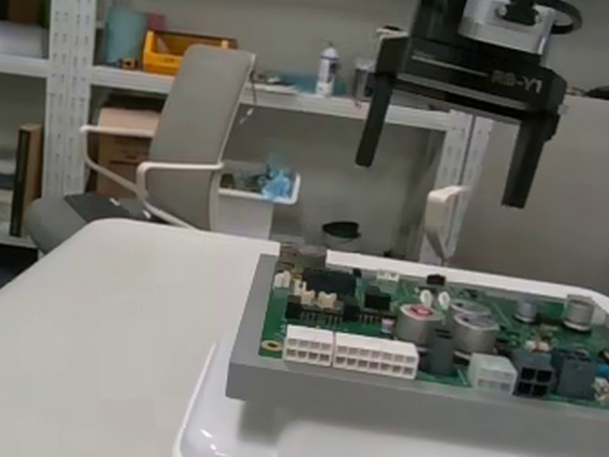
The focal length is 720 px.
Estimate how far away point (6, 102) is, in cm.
280.8
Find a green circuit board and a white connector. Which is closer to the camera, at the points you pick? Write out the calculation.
Green circuit board: at (548, 332), depth ≈ 33.4 cm
White connector: at (299, 345), depth ≈ 28.8 cm
Depths: 28.8 < 33.4
Closer to the camera: white connector
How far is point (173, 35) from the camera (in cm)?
261.2
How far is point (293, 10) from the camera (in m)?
2.760
